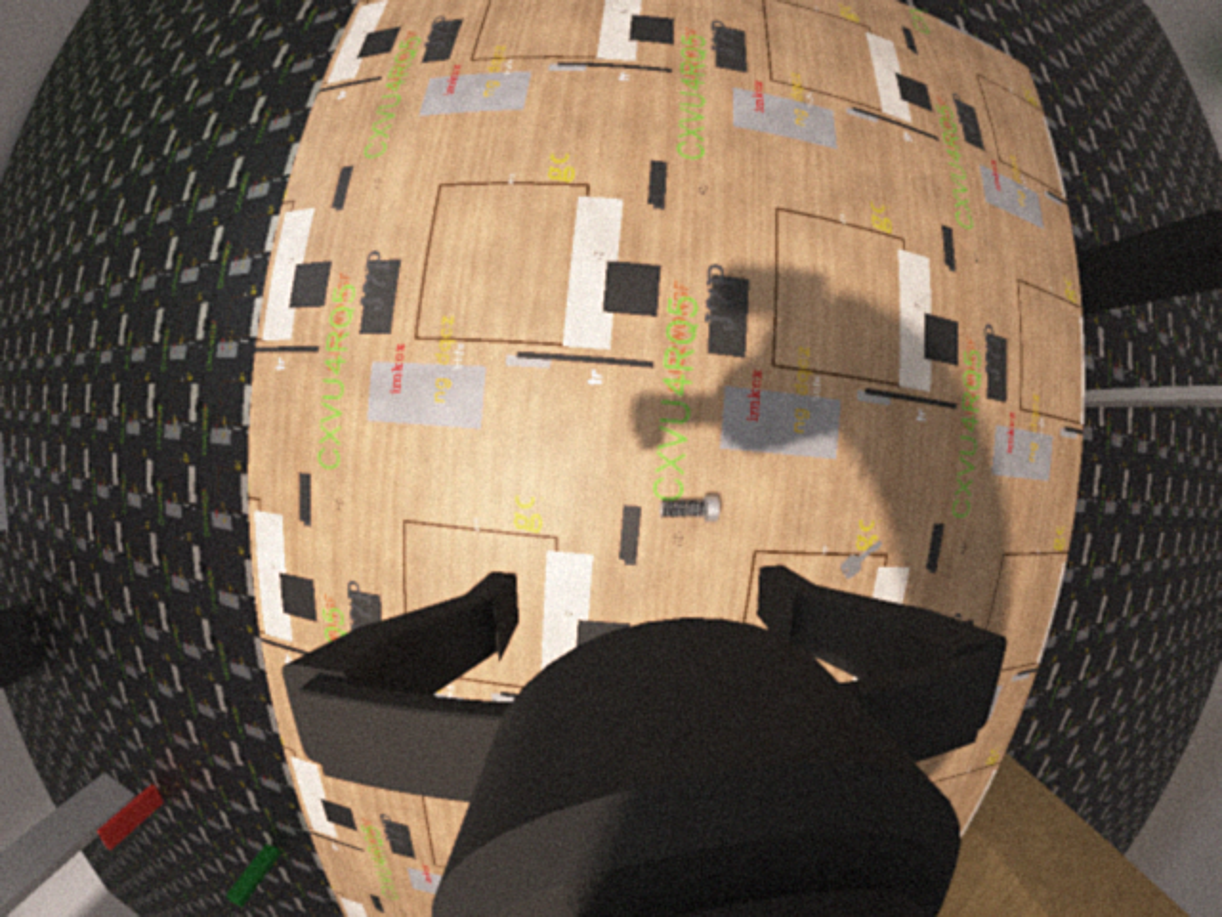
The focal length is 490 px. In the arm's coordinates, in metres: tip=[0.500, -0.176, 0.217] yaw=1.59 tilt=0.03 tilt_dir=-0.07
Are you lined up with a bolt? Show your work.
Bolt: at (692, 509)
Spot straight below the gripper: (620, 489)
Error right in the image ≈ 0.063 m
Error up in the image ≈ -0.016 m
Image right, in the arm's axes = (cos(yaw), sin(yaw)) = (cos(1.59), sin(1.59)) = (-0.019, 1.000)
Image up, in the arm's axes = (-sin(yaw), cos(yaw)) = (-1.000, -0.019)
Move = error right × image right + error up × image up = 0.063 × (-0.019, 1.000) + (-0.016) × (-1.000, -0.019) = (0.015, 0.063) m
Target = tip + move = (0.500, -0.176) + (0.015, 0.063) = (0.515, -0.113) m
Distance to move = √(0.015² + 0.063²) = 0.065 m
Lined up (within 0.02 m)? 0.065 ≥ 0.02, so no
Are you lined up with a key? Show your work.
Key: at (856, 560)
Spot straight below the gripper: (620, 489)
Error right in the image ≈ 0.241 m
Error up in the image ≈ -0.079 m
Image right, in the arm's axes = (cos(yaw), sin(yaw)) = (cos(1.59), sin(1.59)) = (-0.019, 1.000)
Image up, in the arm's axes = (-sin(yaw), cos(yaw)) = (-1.000, -0.019)
Move = error right × image right + error up × image up = 0.241 × (-0.019, 1.000) + (-0.079) × (-1.000, -0.019) = (0.074, 0.243) m
Target = tip + move = (0.500, -0.176) + (0.074, 0.243) = (0.574, 0.067) m
Distance to move = √(0.074² + 0.243²) = 0.254 m
Lined up (within 0.02 m)? 0.254 ≥ 0.02, so no
